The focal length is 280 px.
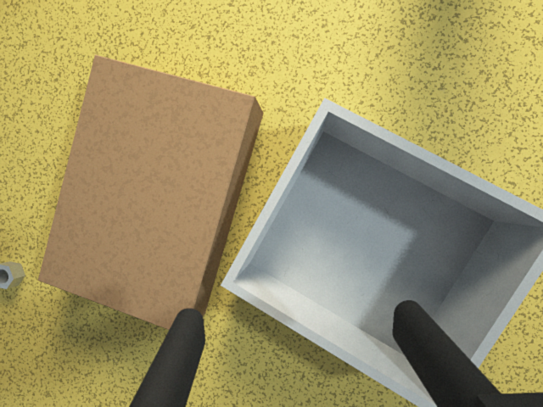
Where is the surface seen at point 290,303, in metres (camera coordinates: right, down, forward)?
(0.012, 0.064, 0.181)

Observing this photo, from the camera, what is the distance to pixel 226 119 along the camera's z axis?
178mm

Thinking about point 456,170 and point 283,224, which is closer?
point 456,170

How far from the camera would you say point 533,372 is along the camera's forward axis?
192 millimetres

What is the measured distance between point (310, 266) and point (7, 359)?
0.278 metres

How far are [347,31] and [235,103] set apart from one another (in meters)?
0.102

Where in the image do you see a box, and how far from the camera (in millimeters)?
(149, 191), 186 millimeters

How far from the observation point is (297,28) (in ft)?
0.681

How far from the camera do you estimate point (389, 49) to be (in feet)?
0.655

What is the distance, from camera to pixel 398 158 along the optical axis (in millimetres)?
170

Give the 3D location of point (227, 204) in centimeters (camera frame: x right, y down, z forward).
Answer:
(-3.0, 0.1, 19.0)

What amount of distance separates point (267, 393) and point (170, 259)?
0.431 feet

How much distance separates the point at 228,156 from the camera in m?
0.179

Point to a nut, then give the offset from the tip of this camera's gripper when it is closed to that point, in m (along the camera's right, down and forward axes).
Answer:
(13, 275), offset (-0.225, 0.010, 0.117)

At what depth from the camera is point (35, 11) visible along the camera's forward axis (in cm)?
23.5

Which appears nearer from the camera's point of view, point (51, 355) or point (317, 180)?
point (317, 180)

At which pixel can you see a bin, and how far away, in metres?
[386,248], 0.200 metres

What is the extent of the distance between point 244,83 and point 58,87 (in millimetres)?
159

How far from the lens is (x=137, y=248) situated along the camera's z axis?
0.188 m

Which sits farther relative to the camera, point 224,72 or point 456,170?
point 224,72
